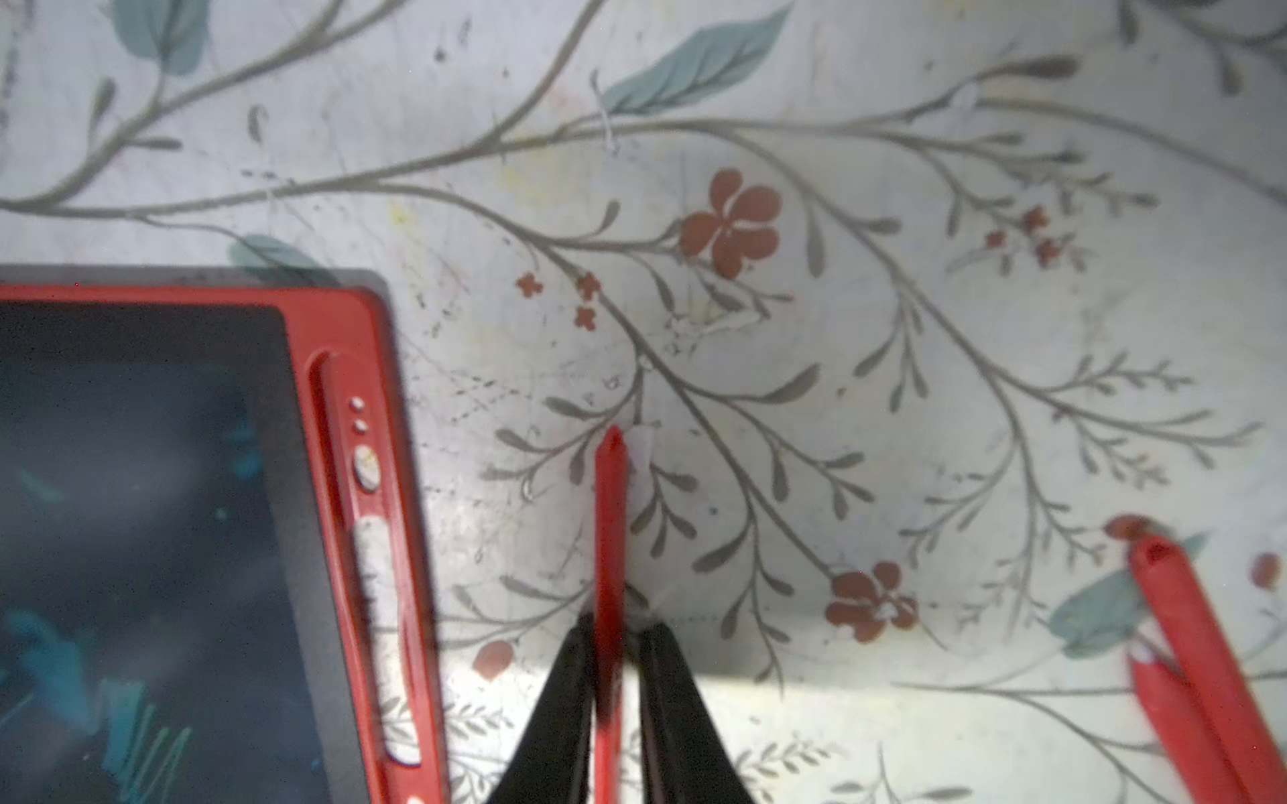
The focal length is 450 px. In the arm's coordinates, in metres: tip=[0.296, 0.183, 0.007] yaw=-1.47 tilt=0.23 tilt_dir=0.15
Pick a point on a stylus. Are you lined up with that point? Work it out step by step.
Stylus: pixel (608, 529)
Going straight down, the gripper lands at: (627, 651)
Offset right in the image ≈ -0.003 m
Offset up in the image ≈ 0.028 m
Image right, in the arm's axes = (cos(yaw), sin(yaw)) = (cos(-1.47), sin(-1.47)) = (0.101, -0.995)
Image up, in the arm's axes = (-sin(yaw), cos(yaw)) = (0.995, 0.101)
Move = offset right × image right + offset up × image up = -0.003 × (0.101, -0.995) + 0.028 × (0.995, 0.101) = (0.028, 0.006) m
Target = tip + move = (0.296, 0.183) + (0.028, 0.006) = (0.324, 0.189) m
Distance to move = √(0.028² + 0.006²) = 0.029 m
Lined up (within 0.02 m)? 0.029 ≥ 0.02, so no
